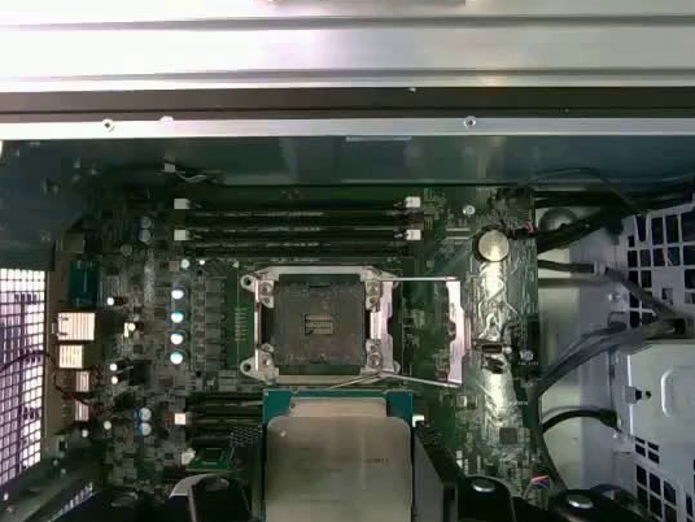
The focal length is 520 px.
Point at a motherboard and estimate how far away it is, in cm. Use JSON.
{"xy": [227, 292], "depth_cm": 33.9}
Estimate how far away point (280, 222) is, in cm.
34.0
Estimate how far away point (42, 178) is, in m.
0.25
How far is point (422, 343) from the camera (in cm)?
33.4
